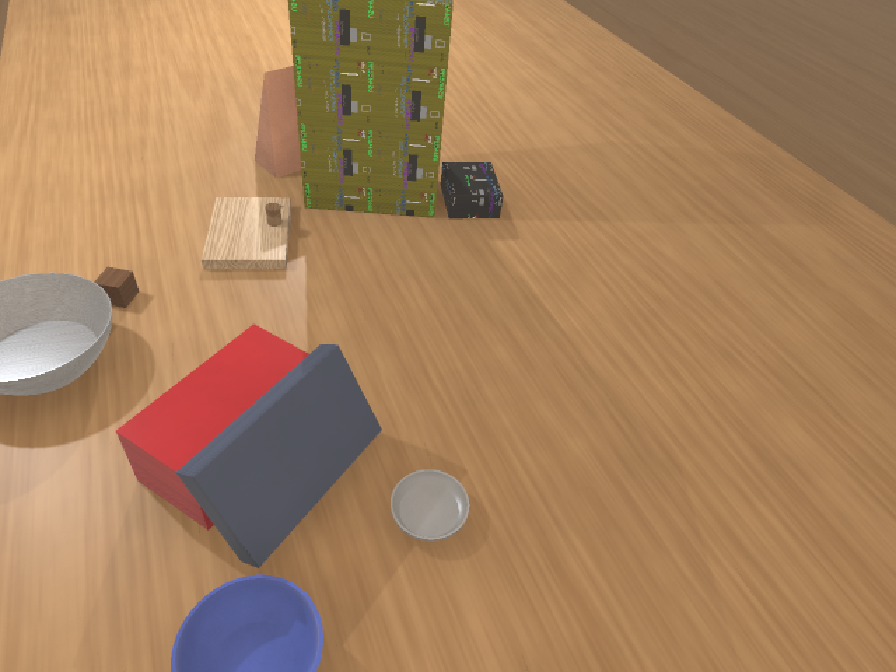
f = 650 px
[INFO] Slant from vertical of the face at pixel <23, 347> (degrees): 90
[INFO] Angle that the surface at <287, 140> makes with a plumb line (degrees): 0
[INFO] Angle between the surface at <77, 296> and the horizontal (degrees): 63
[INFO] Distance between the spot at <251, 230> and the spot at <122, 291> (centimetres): 14.9
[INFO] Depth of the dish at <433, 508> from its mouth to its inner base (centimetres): 0.9
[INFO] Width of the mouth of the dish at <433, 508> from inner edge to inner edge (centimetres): 5.5
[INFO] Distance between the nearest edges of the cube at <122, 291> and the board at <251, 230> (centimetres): 6.4
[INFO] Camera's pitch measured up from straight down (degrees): 46
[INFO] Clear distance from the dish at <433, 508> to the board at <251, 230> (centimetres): 28.5
